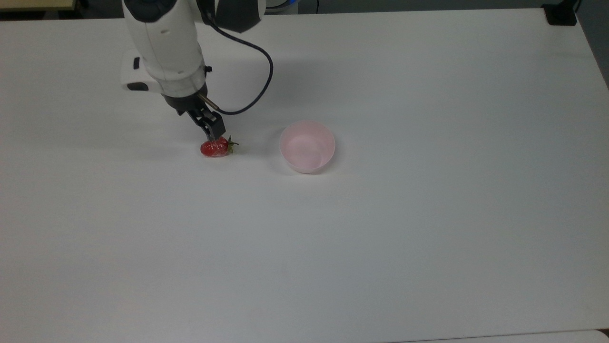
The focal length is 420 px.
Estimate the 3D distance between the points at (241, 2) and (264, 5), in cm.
4.2
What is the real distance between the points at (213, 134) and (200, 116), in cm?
4.0
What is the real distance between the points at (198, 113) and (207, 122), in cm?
2.5
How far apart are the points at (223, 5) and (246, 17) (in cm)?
3.4
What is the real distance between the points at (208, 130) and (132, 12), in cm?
29.2
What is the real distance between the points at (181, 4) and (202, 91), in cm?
18.8
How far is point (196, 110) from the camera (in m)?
0.736
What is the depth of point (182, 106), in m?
0.708
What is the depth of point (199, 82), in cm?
66.5
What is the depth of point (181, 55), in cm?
58.5
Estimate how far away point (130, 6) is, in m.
0.519
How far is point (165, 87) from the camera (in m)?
0.644
